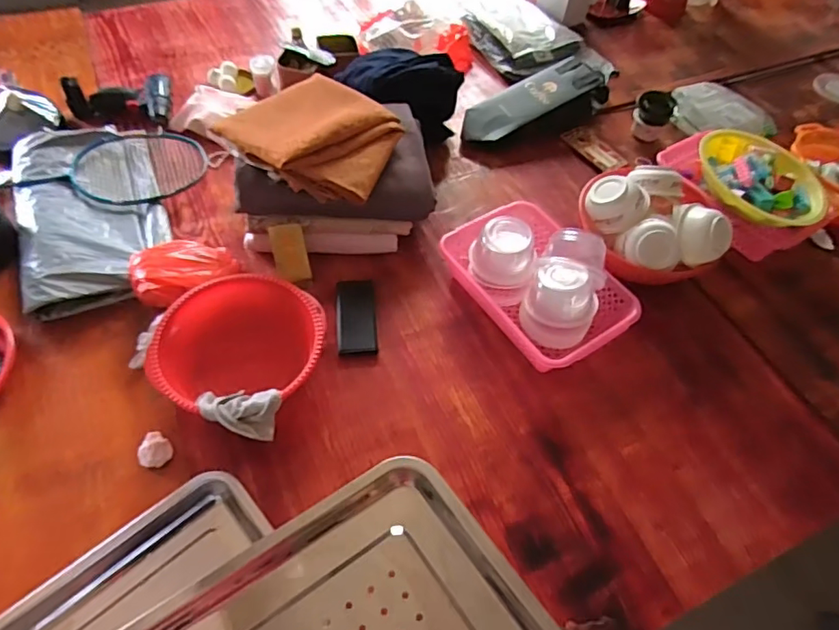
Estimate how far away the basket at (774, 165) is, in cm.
105.1
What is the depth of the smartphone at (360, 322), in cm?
91.1
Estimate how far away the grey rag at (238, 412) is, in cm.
72.9
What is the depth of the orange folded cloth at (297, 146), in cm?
92.5
